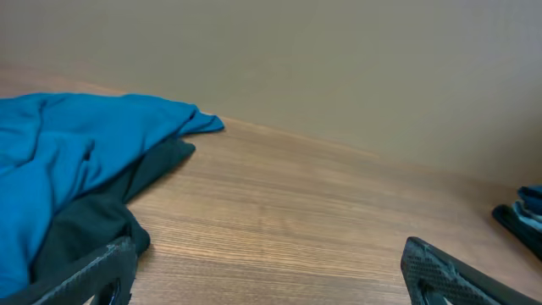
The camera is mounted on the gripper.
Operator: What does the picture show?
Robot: A wooden surface against a plain wall, with blue and dark cloth heaped on the left, some folded fabric at the right edge, and the tips of a gripper at the bottom.
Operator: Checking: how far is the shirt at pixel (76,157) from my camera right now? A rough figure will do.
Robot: 0.30 m
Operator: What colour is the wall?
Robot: Greyish beige
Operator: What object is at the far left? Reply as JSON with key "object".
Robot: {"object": "blue cloth"}
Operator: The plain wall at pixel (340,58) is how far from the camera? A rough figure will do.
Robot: 0.58 m
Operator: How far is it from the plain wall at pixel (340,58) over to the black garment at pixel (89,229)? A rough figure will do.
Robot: 0.53 m
